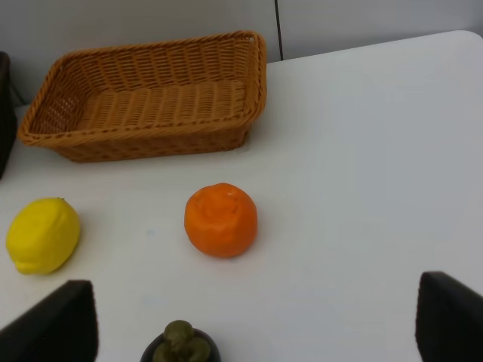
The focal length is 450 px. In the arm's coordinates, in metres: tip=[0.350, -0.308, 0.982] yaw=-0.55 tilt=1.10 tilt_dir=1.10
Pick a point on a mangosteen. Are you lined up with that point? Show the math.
Mangosteen: at (182, 343)
Going straight down, the gripper lands: below the image
Offset right in the image ≈ -0.079 m
Offset up in the image ≈ 0.074 m
Image right, in the arm's axes = (cos(yaw), sin(yaw)) = (cos(-0.55), sin(-0.55)) = (0.853, -0.523)
Image up, in the arm's axes = (-sin(yaw), cos(yaw)) = (0.523, 0.853)
Move = offset right * image right + offset up * image up = -0.079 * (0.853, -0.523) + 0.074 * (0.523, 0.853) = (-0.029, 0.104) m
New position = tip + move = (0.350, -0.308) + (-0.029, 0.104) = (0.321, -0.204) m
Distance to move = sqrt((-0.029)^2 + 0.104^2) = 0.108 m
Lined up (within 0.02 m)? 0.108 >= 0.02, so no
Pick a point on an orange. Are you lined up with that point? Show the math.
Orange: at (220, 219)
Going straight down, the gripper lands: below the image
Offset right in the image ≈ -0.055 m
Offset up in the image ≈ 0.191 m
Image right, in the arm's axes = (cos(yaw), sin(yaw)) = (cos(-0.55), sin(-0.55)) = (0.853, -0.523)
Image up, in the arm's axes = (-sin(yaw), cos(yaw)) = (0.523, 0.853)
Move = offset right * image right + offset up * image up = -0.055 * (0.853, -0.523) + 0.191 * (0.523, 0.853) = (0.053, 0.192) m
New position = tip + move = (0.350, -0.308) + (0.053, 0.192) = (0.403, -0.116) m
Distance to move = sqrt(0.053^2 + 0.192^2) = 0.199 m
Lined up (within 0.02 m)? 0.199 >= 0.02, so no
